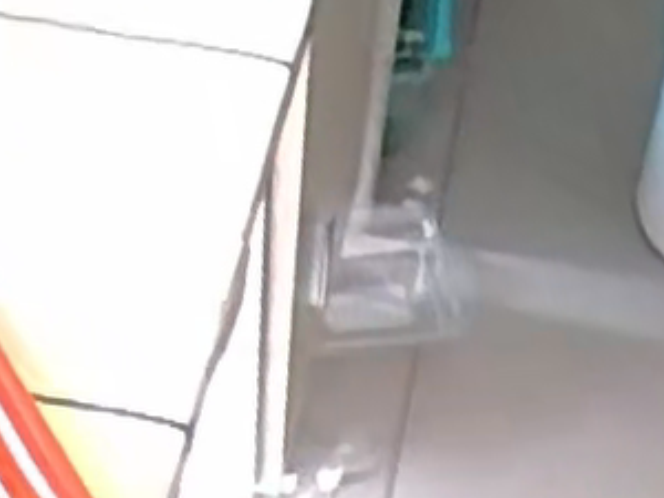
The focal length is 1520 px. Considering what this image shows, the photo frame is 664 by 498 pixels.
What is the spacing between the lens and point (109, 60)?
15.87 inches

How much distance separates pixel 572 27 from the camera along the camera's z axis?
62.50 inches

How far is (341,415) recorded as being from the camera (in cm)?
114.8

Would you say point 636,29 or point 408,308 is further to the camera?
point 636,29

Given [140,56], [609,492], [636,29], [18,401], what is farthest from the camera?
[636,29]

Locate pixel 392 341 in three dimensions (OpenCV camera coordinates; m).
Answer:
(0.047, 0.072, 1.179)

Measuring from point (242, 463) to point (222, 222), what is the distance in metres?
0.675

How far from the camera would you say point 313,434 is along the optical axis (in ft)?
3.717

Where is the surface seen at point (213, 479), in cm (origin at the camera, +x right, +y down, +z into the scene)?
(-8.5, 16.4, 108.6)

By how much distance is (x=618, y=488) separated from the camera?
1189 mm

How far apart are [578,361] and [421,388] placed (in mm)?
136

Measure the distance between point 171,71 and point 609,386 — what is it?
0.871 meters

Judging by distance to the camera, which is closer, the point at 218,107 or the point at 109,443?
the point at 109,443

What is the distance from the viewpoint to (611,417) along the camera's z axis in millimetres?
1209

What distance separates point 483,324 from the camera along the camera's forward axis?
1217 millimetres

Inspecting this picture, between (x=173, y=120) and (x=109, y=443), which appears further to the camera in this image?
(x=173, y=120)

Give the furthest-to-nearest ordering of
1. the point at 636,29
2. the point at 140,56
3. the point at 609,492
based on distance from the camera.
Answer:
the point at 636,29 > the point at 609,492 > the point at 140,56

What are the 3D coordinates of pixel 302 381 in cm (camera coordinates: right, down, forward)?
(-2.2, 9.9, 113.8)

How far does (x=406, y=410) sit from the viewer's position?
1.171m

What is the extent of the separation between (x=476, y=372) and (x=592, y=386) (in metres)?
0.095

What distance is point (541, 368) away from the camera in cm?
121.0

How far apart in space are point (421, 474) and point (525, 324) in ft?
0.509

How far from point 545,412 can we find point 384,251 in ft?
0.604
